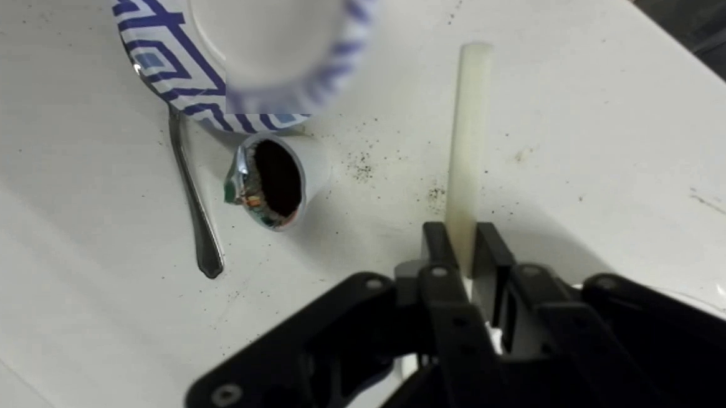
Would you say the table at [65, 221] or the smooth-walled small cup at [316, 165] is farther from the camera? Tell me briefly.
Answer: It's the table.
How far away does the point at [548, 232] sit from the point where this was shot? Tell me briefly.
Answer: 10.0 inches from the camera.
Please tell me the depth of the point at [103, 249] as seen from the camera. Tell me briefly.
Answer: The camera is 14.9 inches from the point at [103, 249].
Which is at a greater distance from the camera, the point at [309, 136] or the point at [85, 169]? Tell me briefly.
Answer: It's the point at [85, 169].
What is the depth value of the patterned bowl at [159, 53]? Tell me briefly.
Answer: I'd estimate 10.4 inches.
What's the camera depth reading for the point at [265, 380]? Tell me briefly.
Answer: Its depth is about 3.4 inches.
